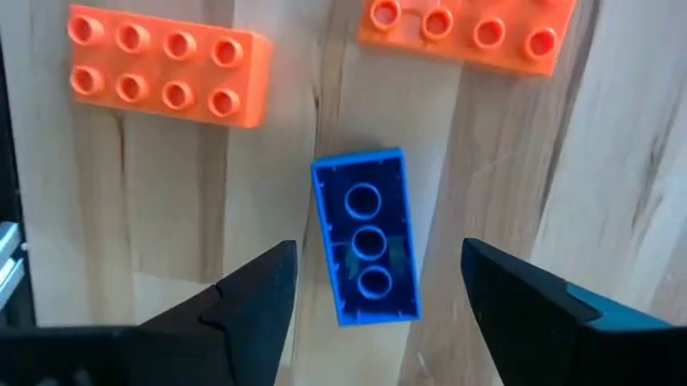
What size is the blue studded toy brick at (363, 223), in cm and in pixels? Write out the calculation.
Actual span ≈ 6.1 cm
Opposite edges: (356, 154), (375, 322)
Span in pixels = √((375 − 356)² + (322 − 154)²) = 169 px
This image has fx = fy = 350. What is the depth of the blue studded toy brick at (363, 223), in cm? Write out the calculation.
Depth = focal length × actual span ÷ span in pixels = 350 × 6.1 ÷ 169 = 12.6 cm
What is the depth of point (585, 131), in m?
0.133
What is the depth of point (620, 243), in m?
0.144
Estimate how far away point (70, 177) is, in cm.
15.3
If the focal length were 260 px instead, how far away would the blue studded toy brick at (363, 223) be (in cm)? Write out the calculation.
Depth = focal length × actual span ÷ span in pixels = 260 × 6.1 ÷ 169 = 9.4 cm
